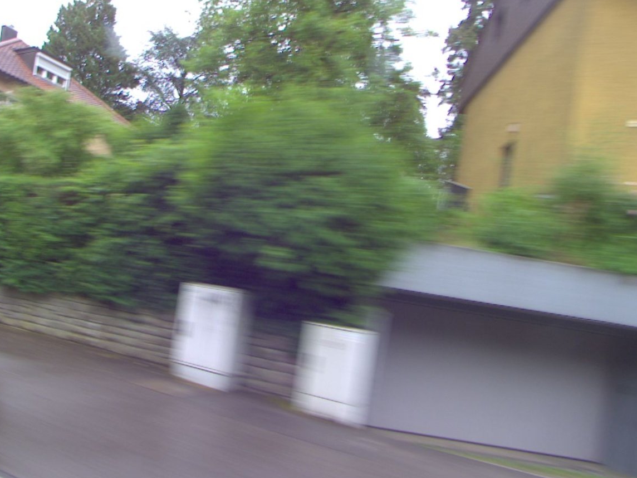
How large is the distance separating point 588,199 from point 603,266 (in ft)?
3.89

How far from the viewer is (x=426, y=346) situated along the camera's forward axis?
981 centimetres

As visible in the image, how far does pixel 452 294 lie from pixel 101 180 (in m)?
5.72

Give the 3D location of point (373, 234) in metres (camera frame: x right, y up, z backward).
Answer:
(0.58, 0.04, -6.21)

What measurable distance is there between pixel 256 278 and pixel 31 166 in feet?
20.3

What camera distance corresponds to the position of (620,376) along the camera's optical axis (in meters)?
10.1

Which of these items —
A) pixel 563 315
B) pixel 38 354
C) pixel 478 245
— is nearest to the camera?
pixel 38 354

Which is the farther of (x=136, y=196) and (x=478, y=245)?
(x=478, y=245)

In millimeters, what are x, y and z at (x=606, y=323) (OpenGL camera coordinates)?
(4174, -1224, -8729)

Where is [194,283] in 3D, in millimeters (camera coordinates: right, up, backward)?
(-1799, -608, -7818)

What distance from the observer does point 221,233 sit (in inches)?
275

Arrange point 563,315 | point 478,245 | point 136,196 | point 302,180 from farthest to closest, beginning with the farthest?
point 478,245 → point 563,315 → point 136,196 → point 302,180

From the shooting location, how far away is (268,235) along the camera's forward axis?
6375 millimetres

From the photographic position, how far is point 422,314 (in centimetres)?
986

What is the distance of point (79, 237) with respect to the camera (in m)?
8.73

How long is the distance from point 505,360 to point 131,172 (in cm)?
699

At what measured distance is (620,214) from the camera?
944 cm

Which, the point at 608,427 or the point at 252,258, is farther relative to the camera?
the point at 608,427

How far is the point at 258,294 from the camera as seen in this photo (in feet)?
23.8

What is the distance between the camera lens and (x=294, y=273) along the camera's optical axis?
21.0ft

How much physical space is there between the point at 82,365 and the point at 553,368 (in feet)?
25.9

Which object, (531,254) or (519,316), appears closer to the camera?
(531,254)

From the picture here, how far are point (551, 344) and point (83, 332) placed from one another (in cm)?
810
